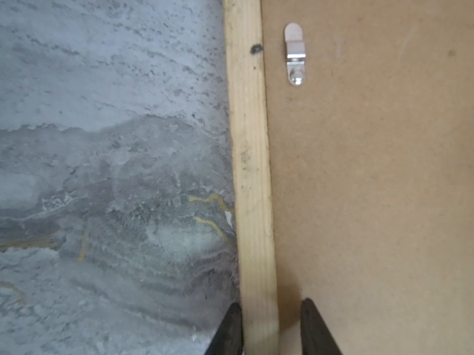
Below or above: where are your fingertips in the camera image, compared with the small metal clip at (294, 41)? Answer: Below.
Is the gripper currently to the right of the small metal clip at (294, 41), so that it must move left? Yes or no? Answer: No.
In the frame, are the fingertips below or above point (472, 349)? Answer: Above.
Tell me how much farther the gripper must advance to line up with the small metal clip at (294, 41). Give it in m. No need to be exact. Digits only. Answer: 0.05
